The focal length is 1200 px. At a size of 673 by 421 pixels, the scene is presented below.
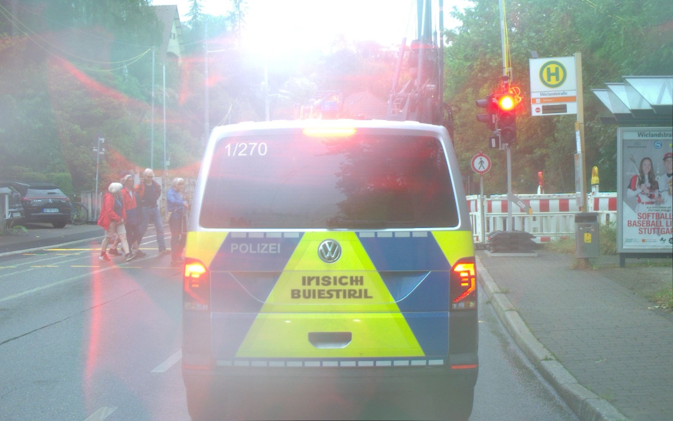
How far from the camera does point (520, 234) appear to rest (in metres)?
24.1

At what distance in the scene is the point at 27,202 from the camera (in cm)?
3494

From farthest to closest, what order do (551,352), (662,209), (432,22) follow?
(432,22)
(662,209)
(551,352)

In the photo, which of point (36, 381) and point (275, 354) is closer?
point (275, 354)

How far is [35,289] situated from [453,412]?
35.3ft

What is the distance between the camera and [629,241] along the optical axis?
1889 cm

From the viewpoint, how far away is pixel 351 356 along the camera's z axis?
6.98m

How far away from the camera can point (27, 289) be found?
16823 millimetres

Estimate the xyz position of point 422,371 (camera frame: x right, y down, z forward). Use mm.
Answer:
(516, 955, 7016)

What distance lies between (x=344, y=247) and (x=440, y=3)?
5214 centimetres

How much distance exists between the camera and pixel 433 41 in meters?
57.1

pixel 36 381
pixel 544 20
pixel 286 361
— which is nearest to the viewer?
pixel 286 361

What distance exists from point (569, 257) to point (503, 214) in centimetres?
283

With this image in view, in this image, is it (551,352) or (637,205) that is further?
(637,205)

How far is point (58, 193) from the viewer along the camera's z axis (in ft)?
120

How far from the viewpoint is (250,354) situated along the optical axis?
277 inches

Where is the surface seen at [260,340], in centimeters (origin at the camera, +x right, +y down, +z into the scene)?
(-43, 78, 699)

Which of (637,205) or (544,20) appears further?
(544,20)

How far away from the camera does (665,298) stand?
1411 centimetres

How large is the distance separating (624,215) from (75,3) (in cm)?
3128

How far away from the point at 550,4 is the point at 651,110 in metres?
17.2

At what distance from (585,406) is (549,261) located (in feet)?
43.9

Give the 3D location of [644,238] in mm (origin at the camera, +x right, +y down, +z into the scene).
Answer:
(4909, 503, 18998)
